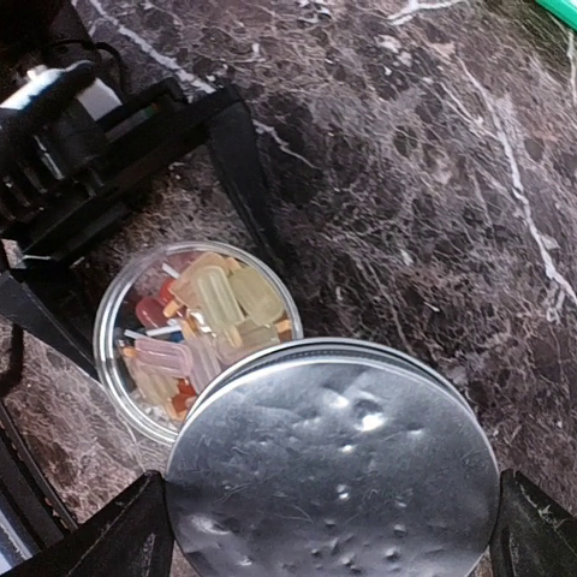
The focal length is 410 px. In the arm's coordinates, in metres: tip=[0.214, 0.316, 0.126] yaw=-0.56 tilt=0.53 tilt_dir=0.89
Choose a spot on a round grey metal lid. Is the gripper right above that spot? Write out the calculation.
Round grey metal lid: at (331, 457)
Going straight down, the gripper lands at: (330, 498)
Error right in the picture ≈ 0.000 m
Error up in the picture ≈ 0.015 m
Picture right, in the arm's axes = (cos(yaw), sin(yaw)) = (cos(-0.56), sin(-0.56)) = (0.847, -0.531)
Picture up, in the arm's axes = (-sin(yaw), cos(yaw)) = (0.531, 0.847)
Move = error right · picture right + error up · picture up = 0.000 · (0.847, -0.531) + 0.015 · (0.531, 0.847) = (0.008, 0.013) m
Target = tip + move = (0.214, 0.316) + (0.008, 0.013) = (0.222, 0.329) m
Length of the move = √(0.008² + 0.013²) = 0.015 m
Lined up (within 0.02 m)? 0.015 < 0.02, so yes
